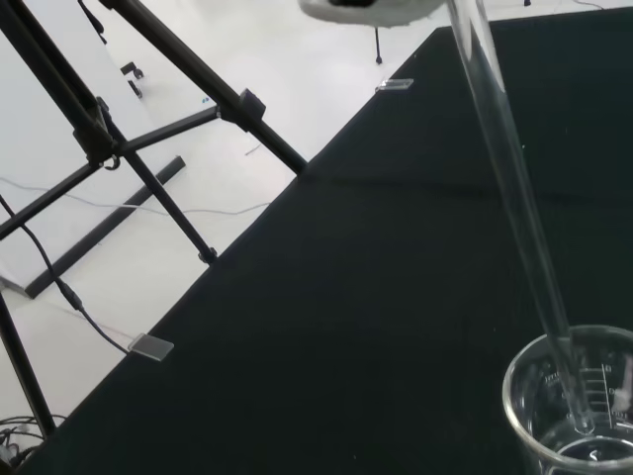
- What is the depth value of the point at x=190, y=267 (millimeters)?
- 1946mm.
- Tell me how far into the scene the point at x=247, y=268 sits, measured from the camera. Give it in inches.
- 21.8in.
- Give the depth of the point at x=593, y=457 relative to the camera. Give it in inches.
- 11.6in.
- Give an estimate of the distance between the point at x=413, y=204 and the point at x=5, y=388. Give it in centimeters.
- 168.0cm.
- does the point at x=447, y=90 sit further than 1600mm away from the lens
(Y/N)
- N.
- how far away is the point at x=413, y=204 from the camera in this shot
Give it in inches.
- 21.2in.
